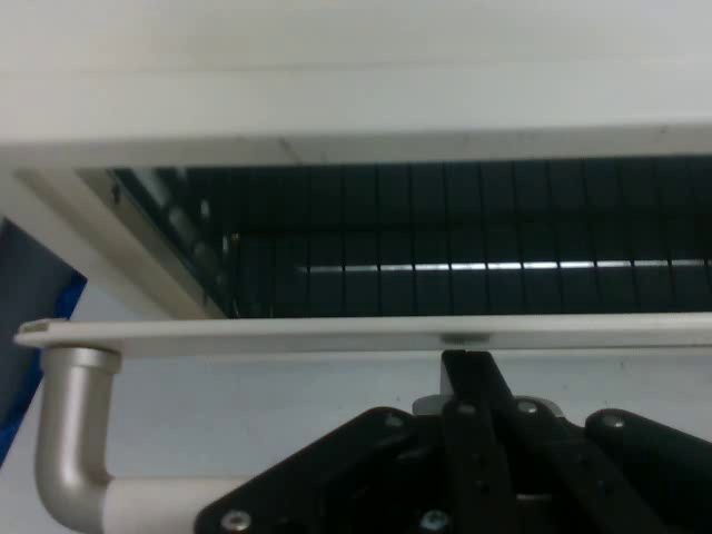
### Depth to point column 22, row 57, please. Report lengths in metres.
0.18 metres.

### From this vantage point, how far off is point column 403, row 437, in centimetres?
13 centimetres.

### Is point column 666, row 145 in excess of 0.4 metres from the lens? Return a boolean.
False

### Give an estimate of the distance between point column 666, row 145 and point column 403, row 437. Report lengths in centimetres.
11 centimetres.

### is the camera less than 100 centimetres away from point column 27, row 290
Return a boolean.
True

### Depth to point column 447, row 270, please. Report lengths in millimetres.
462 millimetres.

